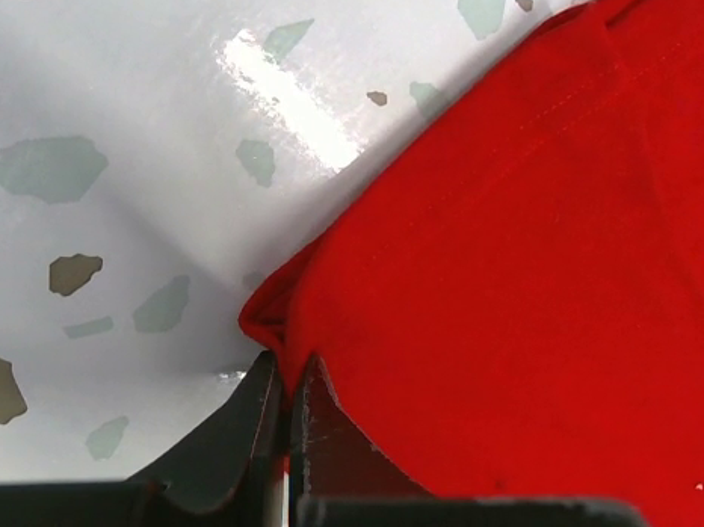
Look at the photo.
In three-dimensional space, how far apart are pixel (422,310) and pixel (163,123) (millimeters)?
~81 mm
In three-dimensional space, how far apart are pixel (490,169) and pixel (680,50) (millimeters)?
~60 mm
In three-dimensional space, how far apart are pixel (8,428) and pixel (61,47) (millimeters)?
~87 mm
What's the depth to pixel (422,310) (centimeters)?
~16.0 cm
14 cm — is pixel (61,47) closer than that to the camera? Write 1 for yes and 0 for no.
1
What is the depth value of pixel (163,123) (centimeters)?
~12.2 cm
